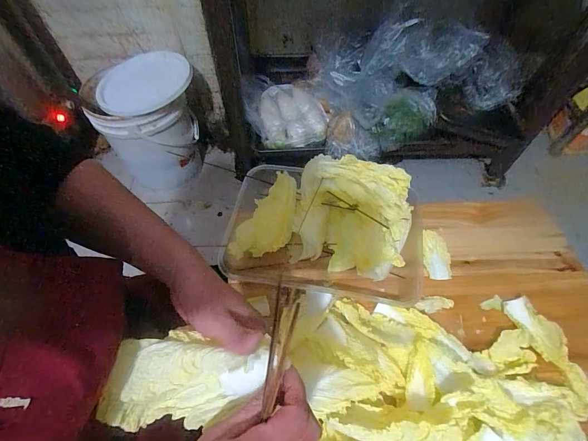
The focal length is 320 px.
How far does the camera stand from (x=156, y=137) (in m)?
1.14

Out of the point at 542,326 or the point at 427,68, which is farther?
the point at 427,68

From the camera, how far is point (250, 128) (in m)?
1.31

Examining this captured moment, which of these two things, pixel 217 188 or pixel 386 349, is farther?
pixel 217 188

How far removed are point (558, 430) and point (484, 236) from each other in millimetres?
341

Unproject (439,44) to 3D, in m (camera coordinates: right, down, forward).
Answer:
(0.515, -0.622, 1.121)

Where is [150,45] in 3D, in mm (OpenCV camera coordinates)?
(-535, -649, 1178)

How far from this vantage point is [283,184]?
23.38 inches

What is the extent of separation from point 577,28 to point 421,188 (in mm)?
782

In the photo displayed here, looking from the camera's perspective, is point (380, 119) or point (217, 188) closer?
point (380, 119)

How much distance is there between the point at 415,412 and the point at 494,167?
1381 millimetres

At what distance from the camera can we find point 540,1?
109.9 centimetres

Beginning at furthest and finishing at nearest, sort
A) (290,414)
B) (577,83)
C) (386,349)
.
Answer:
(577,83)
(386,349)
(290,414)

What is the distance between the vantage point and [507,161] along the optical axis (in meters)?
1.45

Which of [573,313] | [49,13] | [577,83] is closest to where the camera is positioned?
[573,313]

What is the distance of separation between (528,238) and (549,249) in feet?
0.14

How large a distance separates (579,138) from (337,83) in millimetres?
1129

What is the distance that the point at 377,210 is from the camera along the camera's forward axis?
54.1cm

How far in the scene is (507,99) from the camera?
1.39 metres

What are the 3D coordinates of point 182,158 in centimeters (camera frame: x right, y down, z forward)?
(-46.0, -25.4, 130.6)

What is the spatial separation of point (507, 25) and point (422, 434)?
1429 mm

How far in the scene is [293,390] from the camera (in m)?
0.26

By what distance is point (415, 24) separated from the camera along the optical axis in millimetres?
1107
